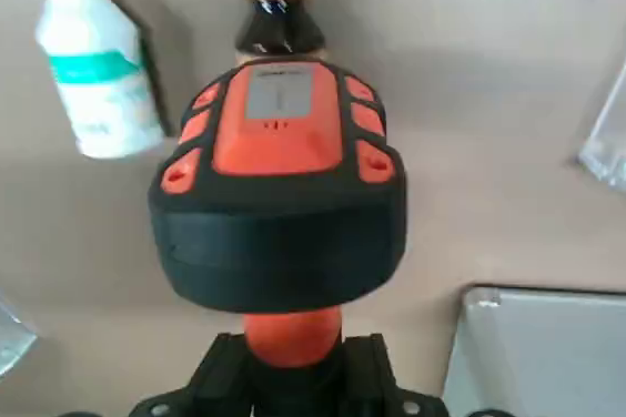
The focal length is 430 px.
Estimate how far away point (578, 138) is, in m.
0.240
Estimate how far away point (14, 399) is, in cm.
43.9
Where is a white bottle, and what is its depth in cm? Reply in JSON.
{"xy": [88, 39], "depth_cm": 19.9}
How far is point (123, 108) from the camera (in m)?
0.220
